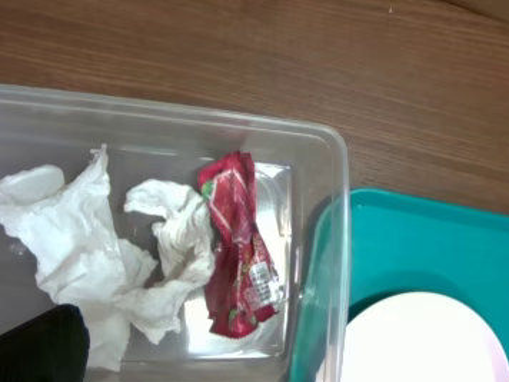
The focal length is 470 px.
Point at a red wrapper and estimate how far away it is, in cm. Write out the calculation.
Location: (240, 292)
Edges: (221, 158), (249, 332)
Span in the image = sqrt((249 - 221)^2 + (332 - 158)^2) = 176 px
Real span ≈ 13.0 cm
Distance from the camera = focal length * real span / span in the image = 470 * 13.0 / 176 = 34.7 cm
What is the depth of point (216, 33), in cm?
41.3
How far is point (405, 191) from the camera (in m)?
0.44
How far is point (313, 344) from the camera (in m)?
0.37
